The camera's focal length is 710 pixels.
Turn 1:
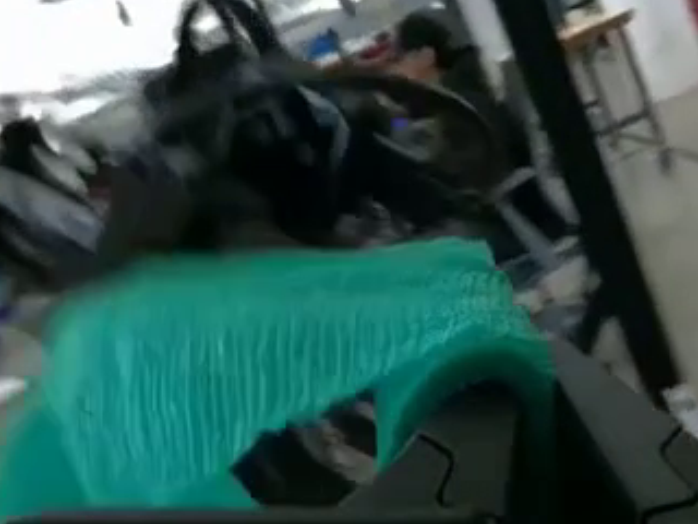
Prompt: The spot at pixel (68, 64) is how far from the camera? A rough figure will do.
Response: Approximately 503 cm.

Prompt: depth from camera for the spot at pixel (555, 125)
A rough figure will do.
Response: It's about 57 cm away.

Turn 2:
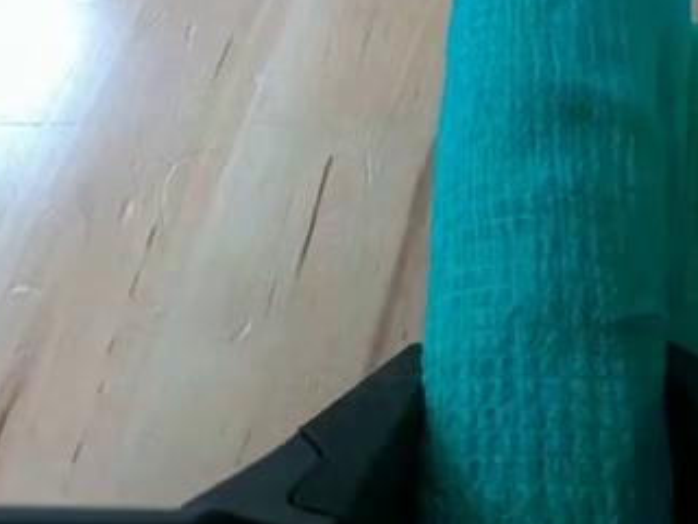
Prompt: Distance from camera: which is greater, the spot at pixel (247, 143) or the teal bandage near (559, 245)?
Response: The spot at pixel (247, 143), by depth.

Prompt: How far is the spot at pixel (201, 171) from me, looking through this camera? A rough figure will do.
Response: I'd say 15 cm.

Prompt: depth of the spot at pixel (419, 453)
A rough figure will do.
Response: 8 cm or so.

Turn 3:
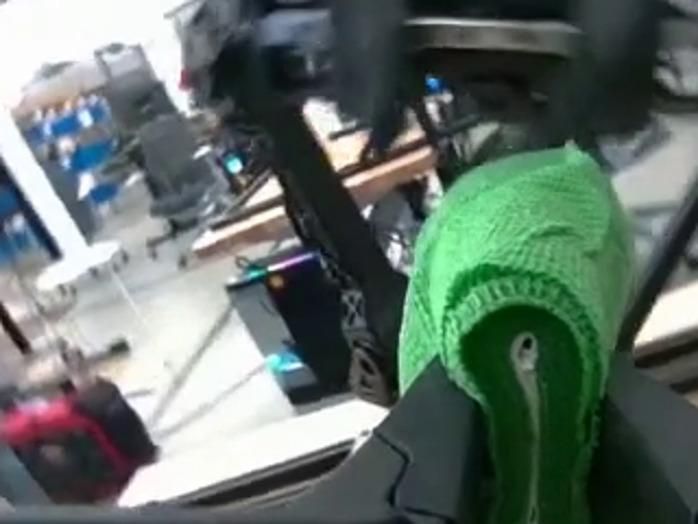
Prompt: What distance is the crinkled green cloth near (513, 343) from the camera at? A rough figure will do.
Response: The camera is 8 cm from the crinkled green cloth near (513, 343).

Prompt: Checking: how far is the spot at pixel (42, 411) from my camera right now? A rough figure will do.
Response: Around 279 cm.

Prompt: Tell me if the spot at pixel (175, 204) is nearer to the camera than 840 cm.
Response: Yes

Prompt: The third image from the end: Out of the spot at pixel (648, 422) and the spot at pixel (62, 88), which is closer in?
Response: The spot at pixel (648, 422) is nearer the lens.

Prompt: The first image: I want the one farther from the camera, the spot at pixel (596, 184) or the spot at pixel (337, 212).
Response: The spot at pixel (596, 184) lies farther out.

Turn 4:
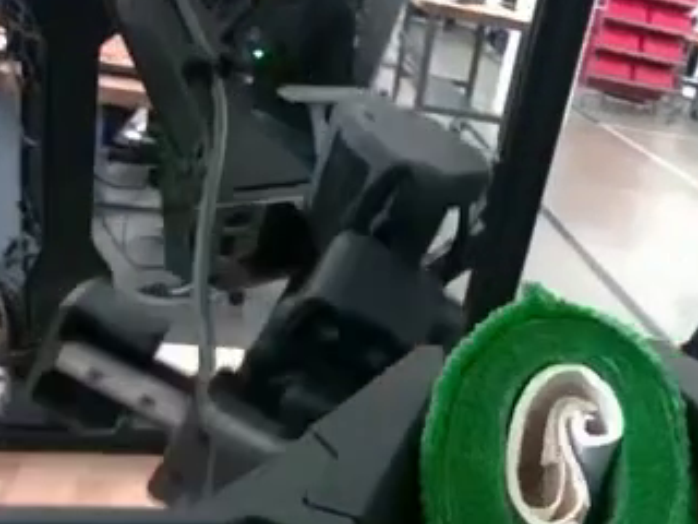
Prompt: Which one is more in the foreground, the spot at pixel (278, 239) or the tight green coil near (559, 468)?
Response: I'd say the tight green coil near (559, 468).

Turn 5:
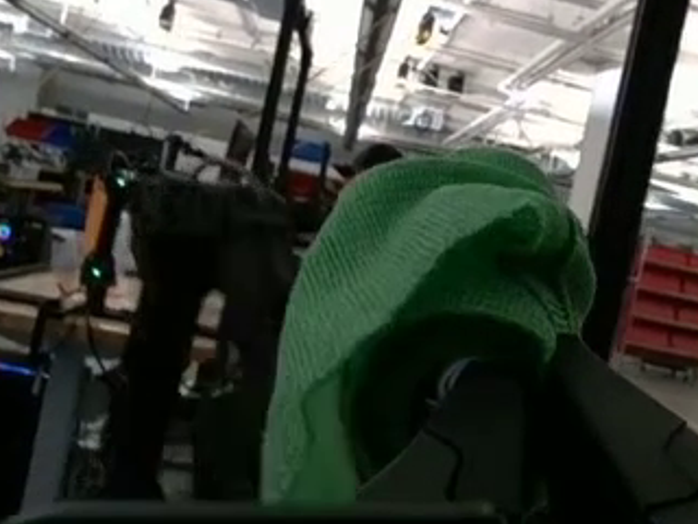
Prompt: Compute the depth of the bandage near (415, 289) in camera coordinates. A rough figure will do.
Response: 10 cm or so.

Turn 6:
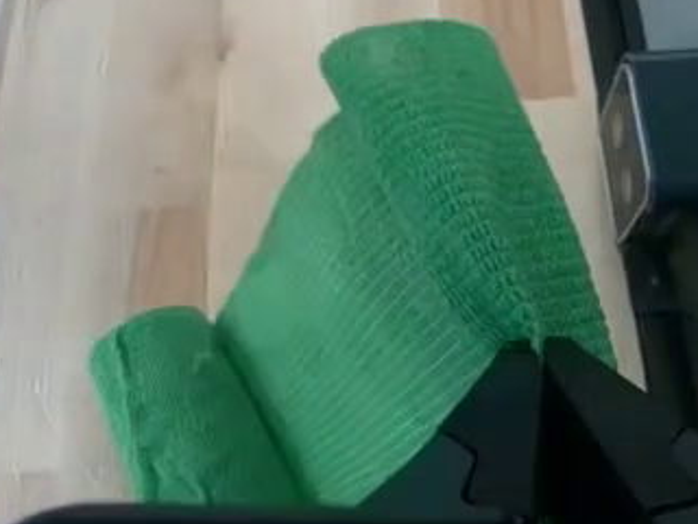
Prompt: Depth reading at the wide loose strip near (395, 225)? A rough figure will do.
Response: Close to 12 cm.

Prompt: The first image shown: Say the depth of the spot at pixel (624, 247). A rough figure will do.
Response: It's 60 cm away.

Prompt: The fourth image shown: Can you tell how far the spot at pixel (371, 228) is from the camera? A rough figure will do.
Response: Maybe 29 cm.

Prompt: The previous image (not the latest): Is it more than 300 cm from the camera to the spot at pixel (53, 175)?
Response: Yes

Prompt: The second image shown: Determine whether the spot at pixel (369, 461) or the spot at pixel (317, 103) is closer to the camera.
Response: That's the spot at pixel (369, 461).

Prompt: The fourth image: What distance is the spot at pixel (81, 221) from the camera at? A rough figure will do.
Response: It's roughly 55 cm from the lens.

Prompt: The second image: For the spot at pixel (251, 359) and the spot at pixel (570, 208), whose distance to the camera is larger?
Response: The spot at pixel (251, 359) is deeper.

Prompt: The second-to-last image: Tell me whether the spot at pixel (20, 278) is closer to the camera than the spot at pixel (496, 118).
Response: Yes

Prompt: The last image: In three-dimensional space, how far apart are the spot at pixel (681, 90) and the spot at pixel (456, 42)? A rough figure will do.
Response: Straight line: 9 cm.

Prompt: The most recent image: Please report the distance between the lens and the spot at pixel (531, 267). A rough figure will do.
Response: Maybe 11 cm.

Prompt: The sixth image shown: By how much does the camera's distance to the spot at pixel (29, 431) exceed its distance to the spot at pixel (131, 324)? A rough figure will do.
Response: Close to 4 cm.

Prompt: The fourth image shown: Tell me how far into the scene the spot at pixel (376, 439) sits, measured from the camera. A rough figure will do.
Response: It's about 7 cm away.

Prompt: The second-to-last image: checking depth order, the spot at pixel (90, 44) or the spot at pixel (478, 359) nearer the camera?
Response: The spot at pixel (478, 359), I think.

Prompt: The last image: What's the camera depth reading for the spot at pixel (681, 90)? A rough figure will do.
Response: Maybe 18 cm.

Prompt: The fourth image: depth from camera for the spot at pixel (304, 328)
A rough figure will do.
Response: The spot at pixel (304, 328) sits about 26 cm away.

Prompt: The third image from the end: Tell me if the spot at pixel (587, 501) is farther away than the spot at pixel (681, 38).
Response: No

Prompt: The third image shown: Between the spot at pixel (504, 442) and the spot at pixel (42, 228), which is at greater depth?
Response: I'd go with the spot at pixel (42, 228).

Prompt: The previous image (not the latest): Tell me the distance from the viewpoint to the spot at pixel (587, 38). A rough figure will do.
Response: 437 cm.

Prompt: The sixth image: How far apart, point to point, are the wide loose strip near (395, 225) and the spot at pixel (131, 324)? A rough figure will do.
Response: Straight line: 12 cm.

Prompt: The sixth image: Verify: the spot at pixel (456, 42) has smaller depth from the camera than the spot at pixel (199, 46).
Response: Yes

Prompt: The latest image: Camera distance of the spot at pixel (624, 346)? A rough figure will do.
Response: 22 cm from the camera.

